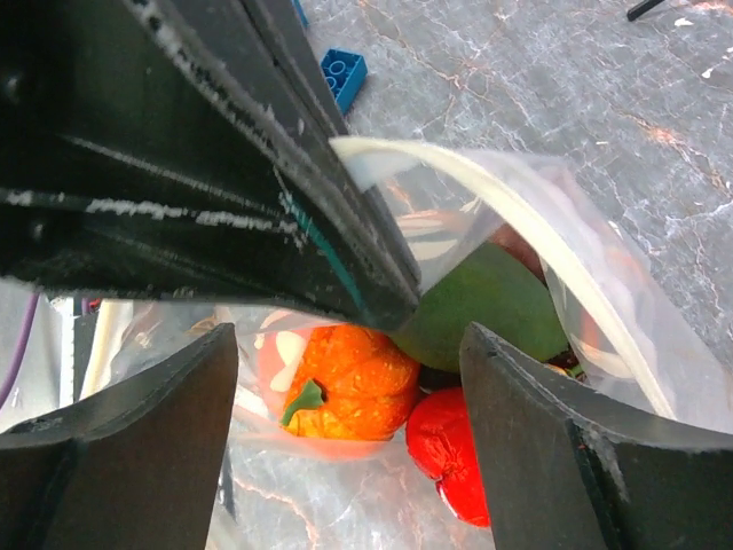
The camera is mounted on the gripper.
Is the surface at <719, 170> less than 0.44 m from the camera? yes
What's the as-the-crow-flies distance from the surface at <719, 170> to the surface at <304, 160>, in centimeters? about 33.9 cm
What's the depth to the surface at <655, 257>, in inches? about 12.1 in
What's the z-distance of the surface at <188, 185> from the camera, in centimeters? about 8.2 cm
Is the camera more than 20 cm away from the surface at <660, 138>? yes
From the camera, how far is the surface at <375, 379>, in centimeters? about 21.4 cm
